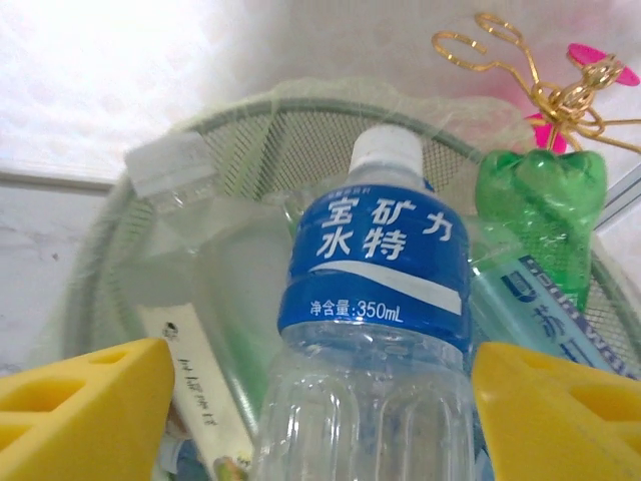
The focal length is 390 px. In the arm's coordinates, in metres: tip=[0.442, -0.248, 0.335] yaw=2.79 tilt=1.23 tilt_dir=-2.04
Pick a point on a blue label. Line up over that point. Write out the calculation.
Blue label: at (376, 272)
Going straight down, the gripper lands at: (309, 376)
Error right in the picture ≈ 0.013 m
Error up in the picture ≈ 0.026 m
Picture right, in the arm's axes = (cos(yaw), sin(yaw)) = (cos(2.79), sin(2.79)) = (-0.939, 0.344)
Picture up, in the arm's axes = (-sin(yaw), cos(yaw)) = (-0.344, -0.939)
Move = error right × picture right + error up × picture up = 0.013 × (-0.939, 0.344) + 0.026 × (-0.344, -0.939) = (-0.021, -0.020) m
Target = tip + move = (0.442, -0.248) + (-0.021, -0.020) = (0.421, -0.268) m
Length of the move = √((-0.021)² + (-0.020)²) = 0.029 m
Lined up already (within 0.02 m)? 0.029 ≥ 0.02, so no
